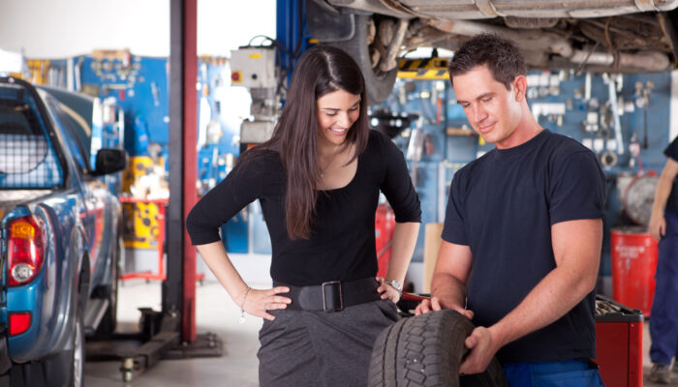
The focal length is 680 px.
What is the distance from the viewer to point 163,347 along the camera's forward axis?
476cm

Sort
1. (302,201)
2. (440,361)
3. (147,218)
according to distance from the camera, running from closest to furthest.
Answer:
(440,361)
(302,201)
(147,218)

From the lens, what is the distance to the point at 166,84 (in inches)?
336

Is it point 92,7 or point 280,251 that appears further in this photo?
point 92,7

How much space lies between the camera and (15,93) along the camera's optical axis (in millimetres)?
3811

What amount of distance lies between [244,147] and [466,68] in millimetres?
2905

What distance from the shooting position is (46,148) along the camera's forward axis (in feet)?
12.7

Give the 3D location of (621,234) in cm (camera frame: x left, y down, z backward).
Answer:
(-279, 41, -668)

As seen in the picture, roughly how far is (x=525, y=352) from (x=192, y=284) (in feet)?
13.1

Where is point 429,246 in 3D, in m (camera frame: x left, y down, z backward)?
(-0.85, 0.49, -6.33)

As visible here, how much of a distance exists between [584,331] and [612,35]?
3819 mm

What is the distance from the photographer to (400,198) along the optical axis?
2352 millimetres

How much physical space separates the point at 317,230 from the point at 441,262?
39 cm

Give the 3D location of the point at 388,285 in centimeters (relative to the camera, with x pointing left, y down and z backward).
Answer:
(-16, 31, -224)

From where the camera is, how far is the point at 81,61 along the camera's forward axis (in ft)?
28.7

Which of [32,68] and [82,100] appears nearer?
[82,100]

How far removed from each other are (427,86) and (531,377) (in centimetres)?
649

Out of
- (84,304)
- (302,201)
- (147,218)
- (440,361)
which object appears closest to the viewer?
(440,361)

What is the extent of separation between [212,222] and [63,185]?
6.74 ft

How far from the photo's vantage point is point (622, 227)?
7039mm

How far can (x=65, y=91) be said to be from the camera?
4785 mm

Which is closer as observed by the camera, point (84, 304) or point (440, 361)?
point (440, 361)

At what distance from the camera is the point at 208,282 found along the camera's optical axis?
27.6ft
